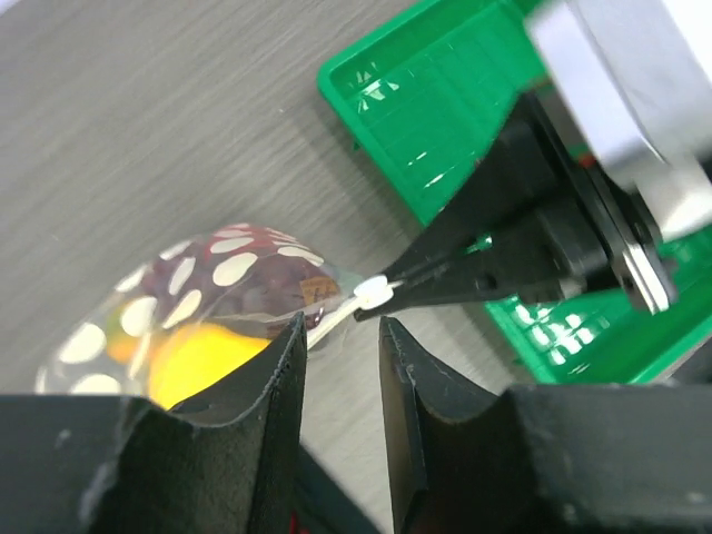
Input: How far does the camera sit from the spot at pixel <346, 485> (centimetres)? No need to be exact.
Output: 39 cm
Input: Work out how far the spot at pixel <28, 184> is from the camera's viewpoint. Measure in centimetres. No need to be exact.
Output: 42 cm
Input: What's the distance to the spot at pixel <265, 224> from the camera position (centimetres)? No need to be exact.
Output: 42 cm
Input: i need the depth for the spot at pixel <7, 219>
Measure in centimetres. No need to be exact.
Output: 41 cm
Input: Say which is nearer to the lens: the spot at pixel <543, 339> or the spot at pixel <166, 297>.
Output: the spot at pixel <166, 297>
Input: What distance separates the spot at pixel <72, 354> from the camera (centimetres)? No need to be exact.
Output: 27 cm
